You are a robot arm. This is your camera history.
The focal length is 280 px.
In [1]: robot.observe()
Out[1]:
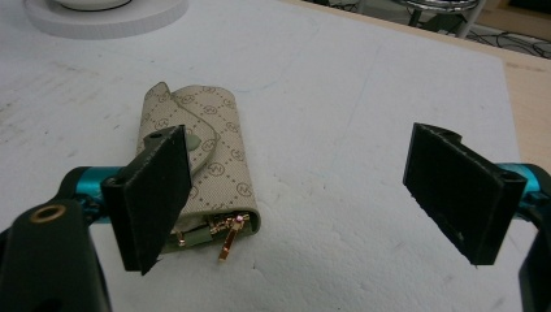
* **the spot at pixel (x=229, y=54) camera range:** 27.4 cm
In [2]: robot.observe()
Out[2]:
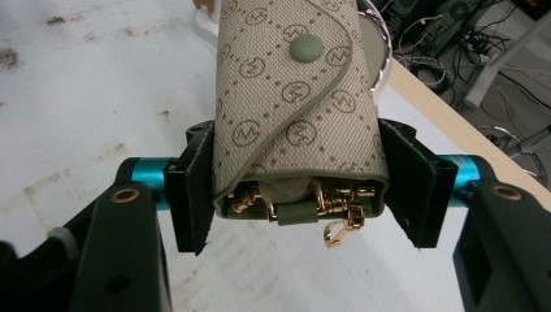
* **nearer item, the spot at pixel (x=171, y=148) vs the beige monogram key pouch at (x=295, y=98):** the beige monogram key pouch at (x=295, y=98)
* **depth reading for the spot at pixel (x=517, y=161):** 106.1 cm
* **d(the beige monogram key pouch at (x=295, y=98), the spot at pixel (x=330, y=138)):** 1.8 cm
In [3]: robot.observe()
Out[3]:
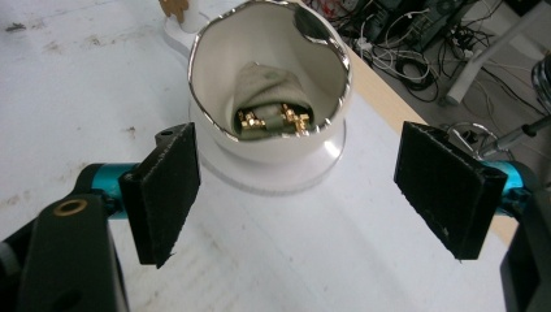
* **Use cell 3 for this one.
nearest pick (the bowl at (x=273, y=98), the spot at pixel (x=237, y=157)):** the bowl at (x=273, y=98)
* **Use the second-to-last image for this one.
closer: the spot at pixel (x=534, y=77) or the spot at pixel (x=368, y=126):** the spot at pixel (x=368, y=126)
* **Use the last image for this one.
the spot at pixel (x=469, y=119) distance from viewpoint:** 135.2 cm
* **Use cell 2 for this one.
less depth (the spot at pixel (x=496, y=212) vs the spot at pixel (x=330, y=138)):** the spot at pixel (x=496, y=212)
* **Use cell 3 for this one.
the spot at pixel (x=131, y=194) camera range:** 7.1 cm
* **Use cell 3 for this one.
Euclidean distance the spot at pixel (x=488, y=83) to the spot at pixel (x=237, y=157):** 178.5 cm
